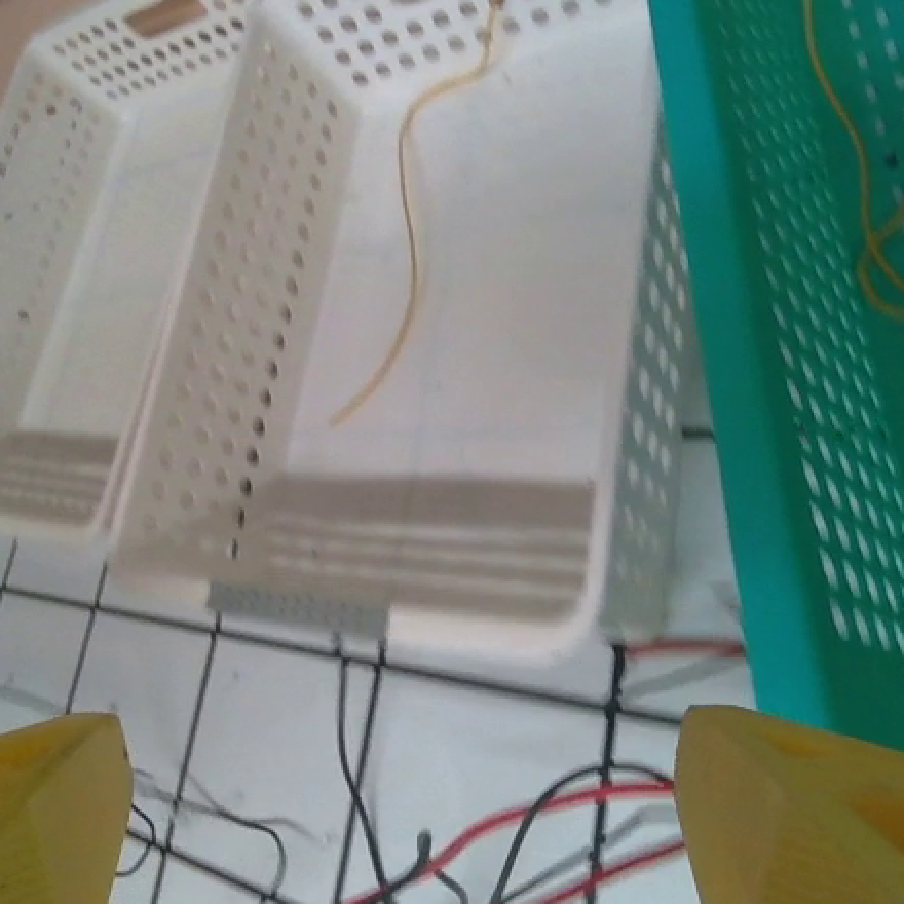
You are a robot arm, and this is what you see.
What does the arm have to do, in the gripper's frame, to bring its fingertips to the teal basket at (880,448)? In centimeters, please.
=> Right by 14.1 centimeters, then down by 3.0 centimeters, then forward by 14.1 centimeters
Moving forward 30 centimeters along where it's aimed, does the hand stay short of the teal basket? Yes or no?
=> No
